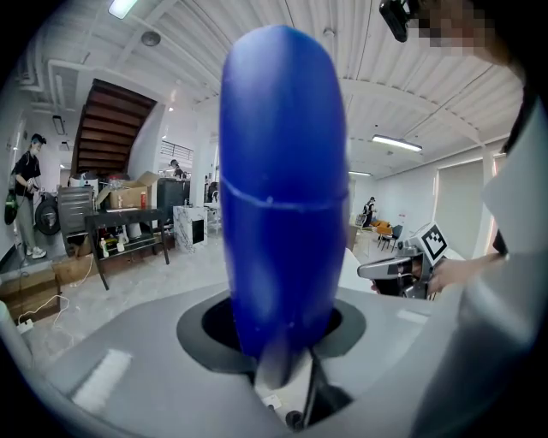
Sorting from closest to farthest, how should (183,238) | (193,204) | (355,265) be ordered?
(355,265)
(183,238)
(193,204)

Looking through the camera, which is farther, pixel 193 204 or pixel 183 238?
pixel 193 204

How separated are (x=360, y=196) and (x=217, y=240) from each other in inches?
206.06

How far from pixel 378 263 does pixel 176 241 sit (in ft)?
9.165

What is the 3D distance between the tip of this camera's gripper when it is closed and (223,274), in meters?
1.893

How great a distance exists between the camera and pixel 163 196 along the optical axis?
1.981 metres

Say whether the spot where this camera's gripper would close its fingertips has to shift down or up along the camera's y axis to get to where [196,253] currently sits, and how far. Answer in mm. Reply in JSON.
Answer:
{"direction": "down", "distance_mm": 632}

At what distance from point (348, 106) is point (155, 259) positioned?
423.8 cm

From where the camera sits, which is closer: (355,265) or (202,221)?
(355,265)

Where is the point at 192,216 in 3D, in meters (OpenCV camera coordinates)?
(-1.341, 0.011, 2.017)

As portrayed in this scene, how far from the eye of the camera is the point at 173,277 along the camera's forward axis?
1.386 metres

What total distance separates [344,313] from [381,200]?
20.458ft

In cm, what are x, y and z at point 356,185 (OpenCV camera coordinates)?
(340.5, -123.1, 447.4)

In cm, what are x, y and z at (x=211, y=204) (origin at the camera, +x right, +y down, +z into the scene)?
(-145.6, -30.5, 304.1)

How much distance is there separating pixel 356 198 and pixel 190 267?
5615 mm

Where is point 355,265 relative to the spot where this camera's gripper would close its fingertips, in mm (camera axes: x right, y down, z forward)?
(863, 453, 1020)

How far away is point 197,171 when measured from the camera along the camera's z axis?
95.64 inches

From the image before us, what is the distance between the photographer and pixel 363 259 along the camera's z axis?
259.1 centimetres

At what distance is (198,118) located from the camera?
6.880 ft

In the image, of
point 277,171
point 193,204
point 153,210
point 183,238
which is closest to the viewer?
point 277,171

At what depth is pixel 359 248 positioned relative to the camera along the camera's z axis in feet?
10.697

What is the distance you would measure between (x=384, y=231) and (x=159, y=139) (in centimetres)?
690.2

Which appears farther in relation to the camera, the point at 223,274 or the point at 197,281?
the point at 223,274

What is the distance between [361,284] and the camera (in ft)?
2.781

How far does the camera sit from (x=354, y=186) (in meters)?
4.495

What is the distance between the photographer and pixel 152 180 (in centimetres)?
158.0

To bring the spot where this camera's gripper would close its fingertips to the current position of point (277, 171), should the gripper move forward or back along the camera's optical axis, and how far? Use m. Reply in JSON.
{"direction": "back", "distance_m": 0.075}
